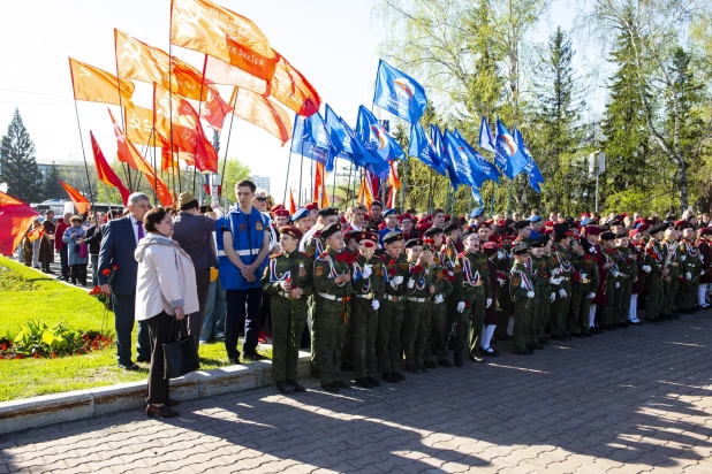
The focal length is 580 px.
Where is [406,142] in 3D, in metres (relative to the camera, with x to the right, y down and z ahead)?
(3.04, -5.76, 34.97)

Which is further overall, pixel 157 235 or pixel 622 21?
pixel 622 21

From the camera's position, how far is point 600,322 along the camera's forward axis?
10.8 meters

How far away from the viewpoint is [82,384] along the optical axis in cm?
575

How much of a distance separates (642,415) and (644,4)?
24.7m

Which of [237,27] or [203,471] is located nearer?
[203,471]

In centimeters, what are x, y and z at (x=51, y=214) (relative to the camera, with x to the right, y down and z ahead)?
(-1086, -80, 2058)

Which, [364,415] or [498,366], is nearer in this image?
[364,415]

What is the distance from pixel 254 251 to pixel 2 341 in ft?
12.6

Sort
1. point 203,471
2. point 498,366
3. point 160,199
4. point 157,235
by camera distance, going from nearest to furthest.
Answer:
point 203,471
point 157,235
point 498,366
point 160,199

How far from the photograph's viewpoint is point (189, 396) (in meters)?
6.07

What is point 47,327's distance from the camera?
26.8 ft

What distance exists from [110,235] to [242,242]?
5.00 feet

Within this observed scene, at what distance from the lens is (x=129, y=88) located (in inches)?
427

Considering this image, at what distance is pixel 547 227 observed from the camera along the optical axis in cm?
1128

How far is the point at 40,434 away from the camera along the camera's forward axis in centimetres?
504

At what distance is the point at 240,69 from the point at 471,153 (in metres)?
7.47

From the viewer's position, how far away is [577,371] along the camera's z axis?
25.5 feet

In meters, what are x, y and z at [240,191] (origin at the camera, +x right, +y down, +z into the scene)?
(-1.41, -0.56, 7.04)

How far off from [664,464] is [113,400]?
4.95 meters

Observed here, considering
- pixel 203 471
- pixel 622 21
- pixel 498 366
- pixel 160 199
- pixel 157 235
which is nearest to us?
pixel 203 471

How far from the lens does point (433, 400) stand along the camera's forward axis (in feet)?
20.7

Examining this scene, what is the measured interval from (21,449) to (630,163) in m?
37.6
